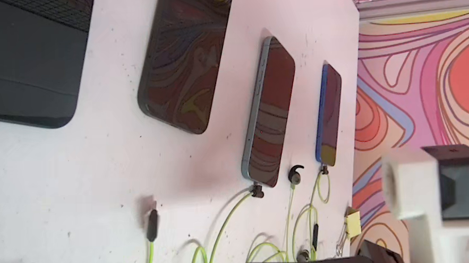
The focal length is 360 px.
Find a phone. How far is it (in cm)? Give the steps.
Location: (275, 75)
Opposite edges: (258, 182), (280, 43)
Span in pixels = √((280 - 258)² + (182 - 43)²) = 141 px
Physical span ≈ 14.8 cm
Distance = focal length × physical span / span in pixels = 360 × 14.8 / 141 = 37.8 cm
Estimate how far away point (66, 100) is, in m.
0.184
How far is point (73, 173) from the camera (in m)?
0.194
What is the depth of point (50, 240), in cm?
18.3
